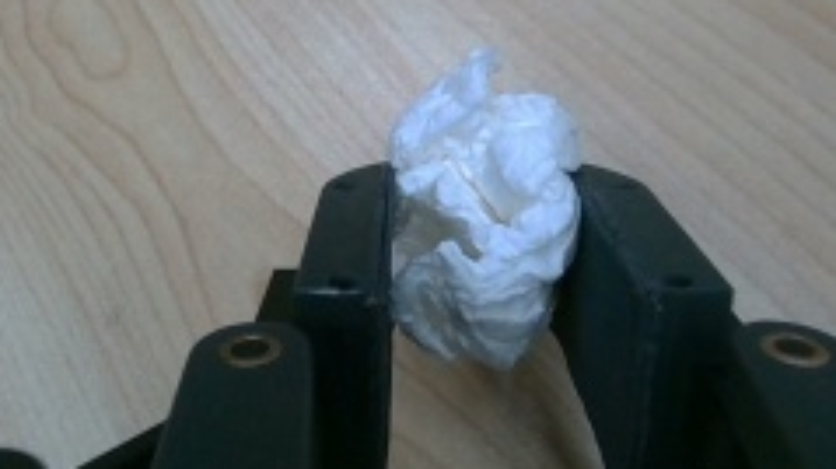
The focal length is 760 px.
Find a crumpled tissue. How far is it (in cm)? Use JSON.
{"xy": [480, 222], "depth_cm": 9.3}
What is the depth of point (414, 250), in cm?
9.9
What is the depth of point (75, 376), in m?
0.129
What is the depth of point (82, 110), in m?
0.148
